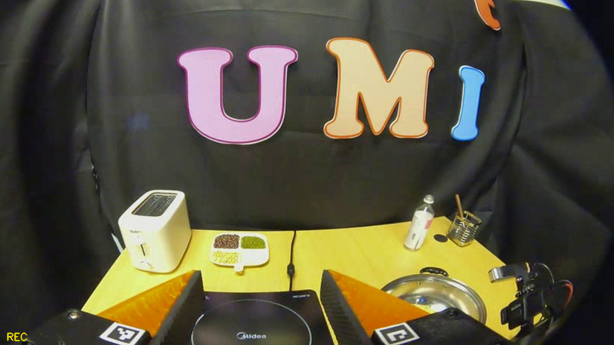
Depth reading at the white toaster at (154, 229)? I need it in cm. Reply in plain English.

Roughly 43.2 cm from the viewpoint.

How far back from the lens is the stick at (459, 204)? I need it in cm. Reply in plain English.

It's roughly 69.2 cm from the lens.

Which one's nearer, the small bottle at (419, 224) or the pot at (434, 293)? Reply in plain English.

The pot.

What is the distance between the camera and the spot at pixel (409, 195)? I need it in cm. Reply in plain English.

That's 76.4 cm.

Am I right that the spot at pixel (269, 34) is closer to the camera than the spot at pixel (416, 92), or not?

yes

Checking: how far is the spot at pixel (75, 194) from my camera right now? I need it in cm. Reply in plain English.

Its depth is about 50.5 cm.

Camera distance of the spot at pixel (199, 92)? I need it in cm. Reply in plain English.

55.9 cm from the camera.

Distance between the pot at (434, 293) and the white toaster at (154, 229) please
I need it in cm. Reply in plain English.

Around 61.5 cm, point to point.

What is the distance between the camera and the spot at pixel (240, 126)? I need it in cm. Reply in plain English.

I'd say 60.5 cm.

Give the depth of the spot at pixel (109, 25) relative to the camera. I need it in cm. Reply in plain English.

That's 42.6 cm.

